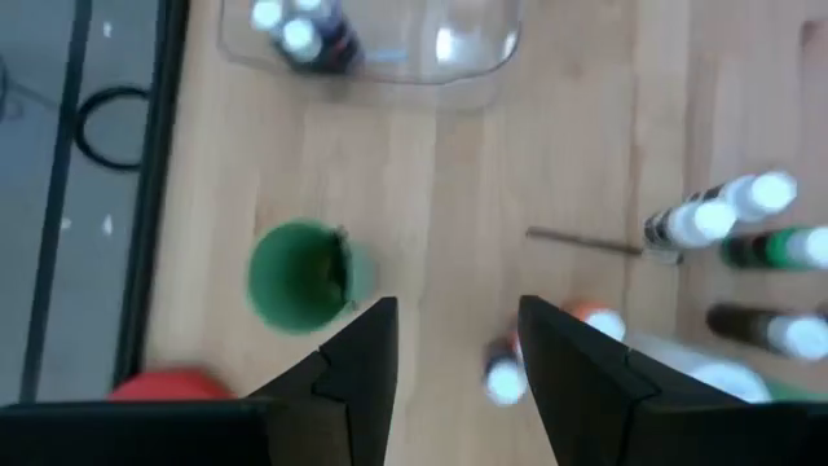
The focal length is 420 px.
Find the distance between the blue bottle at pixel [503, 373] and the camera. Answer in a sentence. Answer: The blue bottle at pixel [503, 373] sits 30.2cm from the camera.
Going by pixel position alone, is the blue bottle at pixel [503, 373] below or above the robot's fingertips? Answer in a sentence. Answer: In the frame, the blue bottle at pixel [503, 373] is below the robot's fingertips.
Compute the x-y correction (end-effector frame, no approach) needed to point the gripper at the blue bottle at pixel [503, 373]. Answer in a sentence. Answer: Getting the TCP in line with the blue bottle at pixel [503, 373] takes 5.2cm to the right and 14.0cm down.
